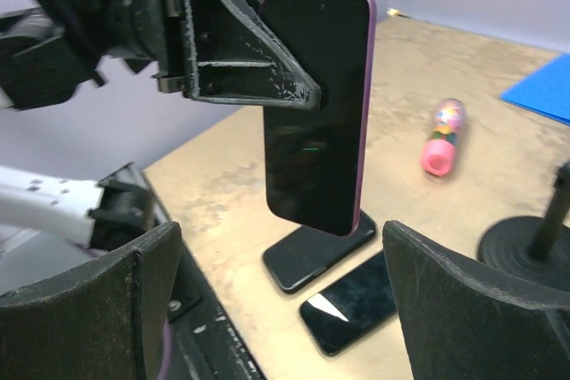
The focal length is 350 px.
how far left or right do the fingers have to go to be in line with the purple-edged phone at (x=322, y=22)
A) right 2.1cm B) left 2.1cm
A)
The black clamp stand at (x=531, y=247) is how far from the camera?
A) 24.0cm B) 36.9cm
B)
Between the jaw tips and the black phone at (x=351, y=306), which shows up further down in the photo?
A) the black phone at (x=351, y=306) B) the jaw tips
A)
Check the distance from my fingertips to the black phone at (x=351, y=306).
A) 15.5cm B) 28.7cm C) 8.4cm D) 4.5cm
B)
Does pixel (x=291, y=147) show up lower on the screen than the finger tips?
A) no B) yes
A)
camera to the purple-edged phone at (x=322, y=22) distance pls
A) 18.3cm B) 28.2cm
A)
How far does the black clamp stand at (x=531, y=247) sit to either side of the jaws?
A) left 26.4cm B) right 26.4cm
B)
